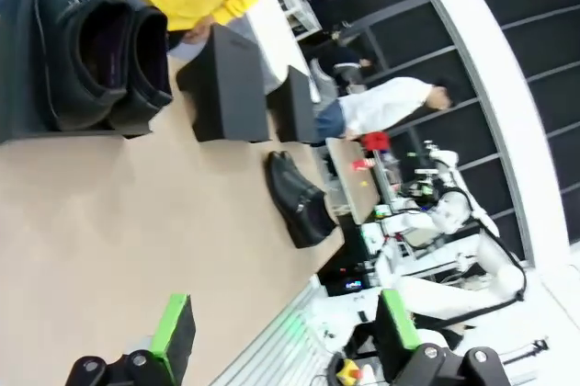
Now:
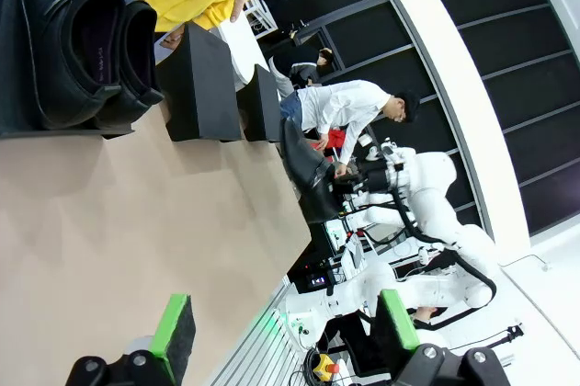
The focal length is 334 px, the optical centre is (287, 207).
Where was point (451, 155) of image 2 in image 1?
[491, 161]
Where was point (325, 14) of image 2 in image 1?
[368, 14]
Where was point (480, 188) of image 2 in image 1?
[519, 195]
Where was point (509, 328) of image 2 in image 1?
[535, 342]
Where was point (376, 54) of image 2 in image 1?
[418, 55]
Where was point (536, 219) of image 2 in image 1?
[576, 227]
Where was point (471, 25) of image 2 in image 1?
[515, 25]
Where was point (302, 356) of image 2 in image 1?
[327, 360]
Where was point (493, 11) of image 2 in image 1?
[534, 12]
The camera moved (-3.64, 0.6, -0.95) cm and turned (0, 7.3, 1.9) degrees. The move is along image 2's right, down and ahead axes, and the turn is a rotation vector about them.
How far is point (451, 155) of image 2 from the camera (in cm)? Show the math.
Same point in image 1: (491, 161)
Lens distortion: too large to triangulate
Depth by eye ≈ 415.4 cm
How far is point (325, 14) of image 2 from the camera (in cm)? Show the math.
Same point in image 1: (368, 14)
Lens distortion: too large to triangulate
Depth by eye ≈ 423.4 cm
